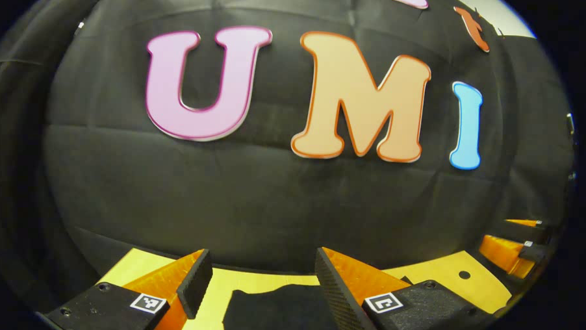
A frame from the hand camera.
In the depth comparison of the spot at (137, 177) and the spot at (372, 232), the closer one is the spot at (137, 177).
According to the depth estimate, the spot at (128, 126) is 36.2 centimeters from the camera.
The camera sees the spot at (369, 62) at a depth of 37.9 centimeters.
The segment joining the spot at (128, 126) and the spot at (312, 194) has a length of 46.4 centimeters.
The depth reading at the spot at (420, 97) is 40.9 centimeters.
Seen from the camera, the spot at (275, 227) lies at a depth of 43.4 centimeters.
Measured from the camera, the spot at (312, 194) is 42.6 centimeters away.
